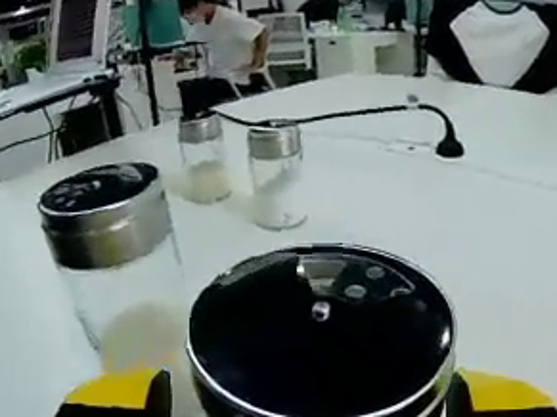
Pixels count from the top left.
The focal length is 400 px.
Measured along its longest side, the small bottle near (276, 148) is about 8.9 cm.
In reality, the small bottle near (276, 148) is 4.0 cm wide.
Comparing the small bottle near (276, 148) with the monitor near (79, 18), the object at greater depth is the monitor.
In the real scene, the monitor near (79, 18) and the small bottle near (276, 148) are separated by 70.8 cm, point to point.
